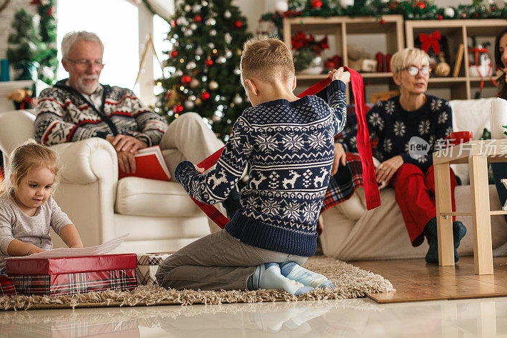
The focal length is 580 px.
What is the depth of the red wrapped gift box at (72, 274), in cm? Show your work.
Edges: (7, 276), (136, 271)
True size ≈ 38.2 cm
Size in the image = √((136 - 7)² + (276 - 271)²) = 129 px
Depth = focal length × true size / size in the image = 580 × 38.2 / 129 = 171.8 cm
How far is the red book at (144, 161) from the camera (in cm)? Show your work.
Edges: (119, 172), (170, 175)
True size ≈ 24.3 cm
Size in the image = √((170 - 119)² + (175 - 172)²) = 51 px
Depth = focal length × true size / size in the image = 580 × 24.3 / 51 = 276.4 cm
